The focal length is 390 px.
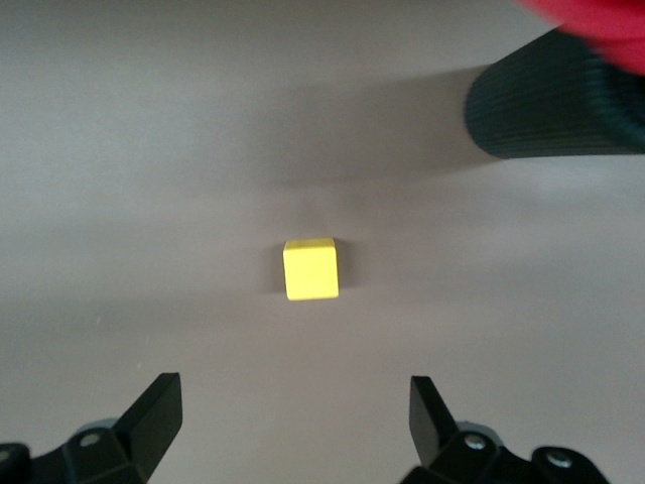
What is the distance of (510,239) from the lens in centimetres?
41.9

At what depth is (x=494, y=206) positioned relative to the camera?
1.349ft

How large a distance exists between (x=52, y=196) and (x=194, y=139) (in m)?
0.160

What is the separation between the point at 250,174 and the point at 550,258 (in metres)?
0.336

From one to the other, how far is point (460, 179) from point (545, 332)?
0.668 feet

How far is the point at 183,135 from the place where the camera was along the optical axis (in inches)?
15.40

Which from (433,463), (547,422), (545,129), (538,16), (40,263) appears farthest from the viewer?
(547,422)

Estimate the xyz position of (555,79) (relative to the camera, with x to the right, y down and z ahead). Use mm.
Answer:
(144, -103, 241)

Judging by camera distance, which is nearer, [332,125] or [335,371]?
[332,125]

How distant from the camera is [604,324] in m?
0.440

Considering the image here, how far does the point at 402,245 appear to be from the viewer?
1.370 ft

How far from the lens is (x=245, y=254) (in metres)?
0.417

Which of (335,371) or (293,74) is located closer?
(293,74)

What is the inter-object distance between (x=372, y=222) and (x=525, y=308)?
0.200 meters

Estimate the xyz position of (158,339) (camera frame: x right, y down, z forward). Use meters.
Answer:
(-0.186, 0.107, 0.434)

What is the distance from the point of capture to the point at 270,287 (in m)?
0.424

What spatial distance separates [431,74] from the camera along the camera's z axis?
0.384 m

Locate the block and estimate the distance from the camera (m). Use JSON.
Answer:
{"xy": [310, 268], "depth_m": 0.370}

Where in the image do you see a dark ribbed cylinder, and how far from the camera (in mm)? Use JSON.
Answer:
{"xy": [549, 101], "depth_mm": 252}
